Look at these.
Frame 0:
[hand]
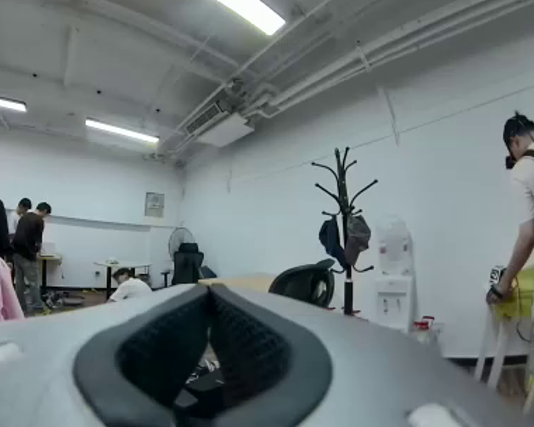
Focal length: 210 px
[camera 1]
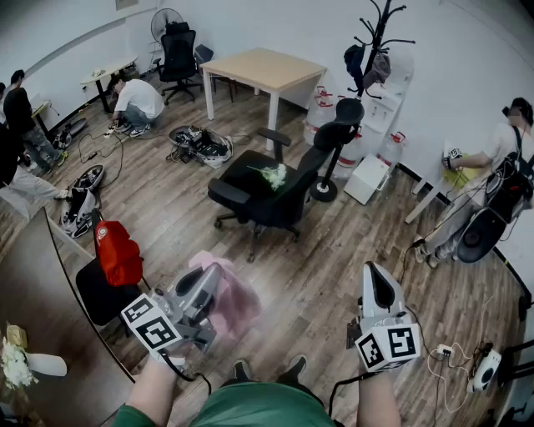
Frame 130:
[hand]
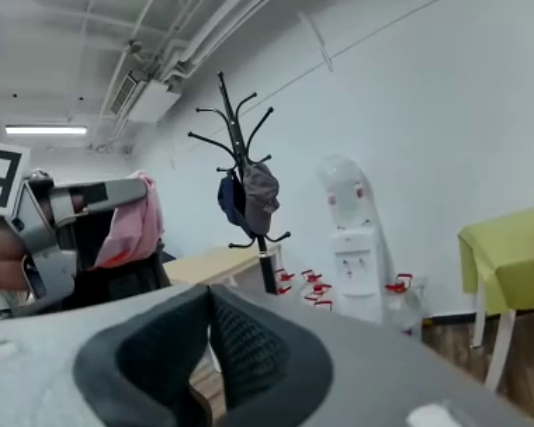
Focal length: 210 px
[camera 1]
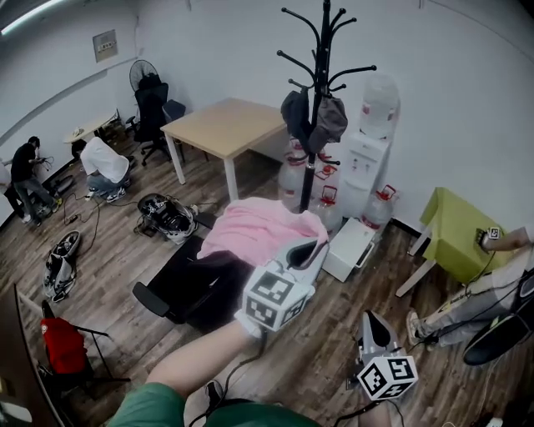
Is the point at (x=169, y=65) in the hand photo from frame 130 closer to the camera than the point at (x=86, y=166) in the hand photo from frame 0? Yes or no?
yes

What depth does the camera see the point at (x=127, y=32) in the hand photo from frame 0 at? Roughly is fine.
approximately 1.5 m

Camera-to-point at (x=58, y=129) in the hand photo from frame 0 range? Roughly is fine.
approximately 2.5 m

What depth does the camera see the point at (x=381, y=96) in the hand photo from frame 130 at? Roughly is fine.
approximately 1.4 m

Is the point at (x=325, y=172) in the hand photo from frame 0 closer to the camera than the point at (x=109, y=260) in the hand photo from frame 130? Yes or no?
no

